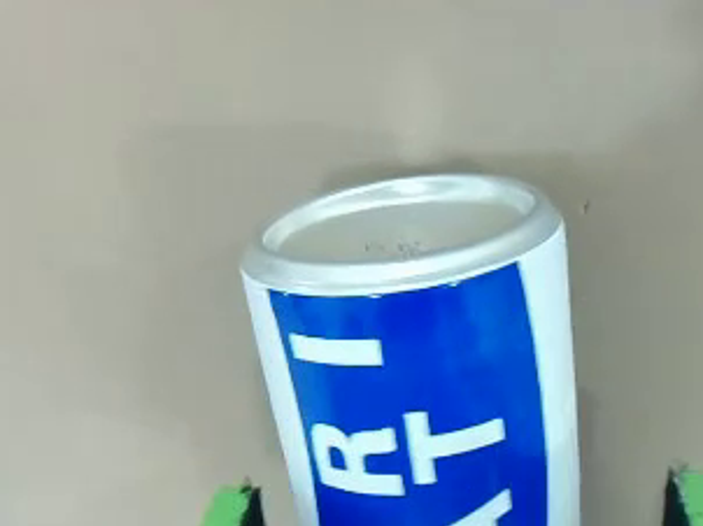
The camera is separated from the spot at pixel (66, 448) by 0.218 metres.
The camera is separated from the spot at pixel (178, 101) by 0.169 metres.
The camera is separated from the spot at pixel (310, 101) by 0.159 metres.
The camera is separated from the spot at pixel (138, 448) by 0.208 metres.
The camera is separated from the spot at pixel (645, 215) by 0.146 metres.
The camera is separated from the spot at pixel (627, 475) by 0.166 metres.
